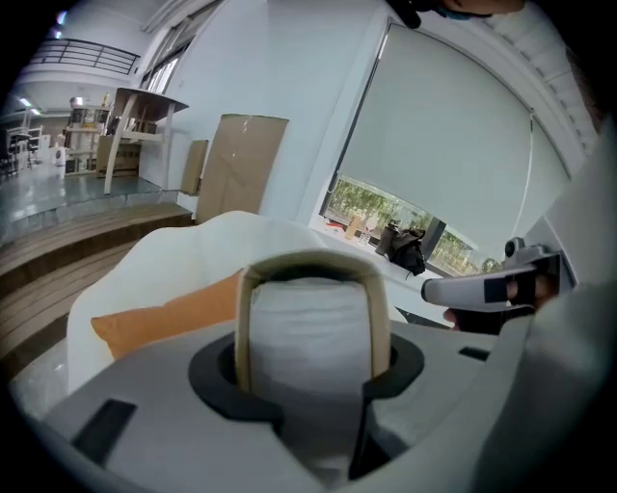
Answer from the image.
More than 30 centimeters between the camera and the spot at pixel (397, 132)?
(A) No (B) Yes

B

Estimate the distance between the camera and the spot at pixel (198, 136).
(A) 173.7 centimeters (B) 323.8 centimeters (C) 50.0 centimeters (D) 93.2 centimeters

D

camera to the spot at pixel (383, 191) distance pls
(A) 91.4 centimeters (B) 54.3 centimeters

A

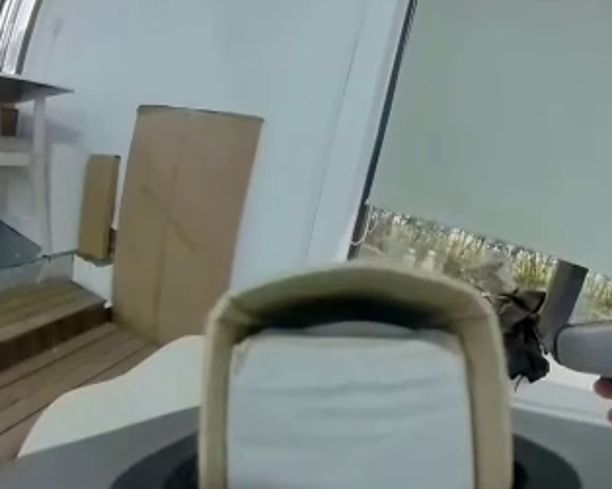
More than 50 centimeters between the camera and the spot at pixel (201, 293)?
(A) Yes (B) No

A

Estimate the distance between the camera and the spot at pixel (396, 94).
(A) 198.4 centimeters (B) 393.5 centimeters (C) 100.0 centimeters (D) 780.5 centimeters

C

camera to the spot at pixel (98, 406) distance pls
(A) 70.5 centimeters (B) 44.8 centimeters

B

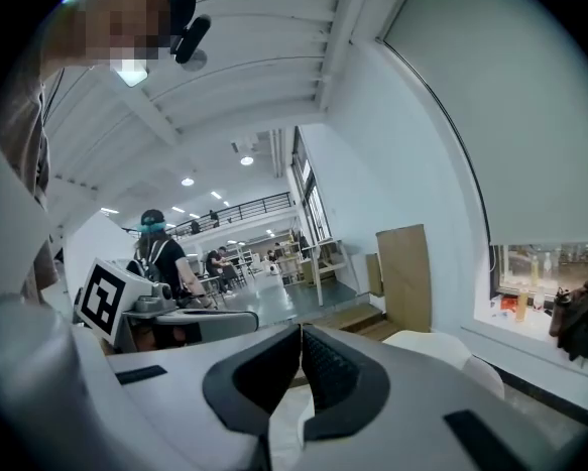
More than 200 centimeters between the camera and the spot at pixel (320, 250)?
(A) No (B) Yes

B

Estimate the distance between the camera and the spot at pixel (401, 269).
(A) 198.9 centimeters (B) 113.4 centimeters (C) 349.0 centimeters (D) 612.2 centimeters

B

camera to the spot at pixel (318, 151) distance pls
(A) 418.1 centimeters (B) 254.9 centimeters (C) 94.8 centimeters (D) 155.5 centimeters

B

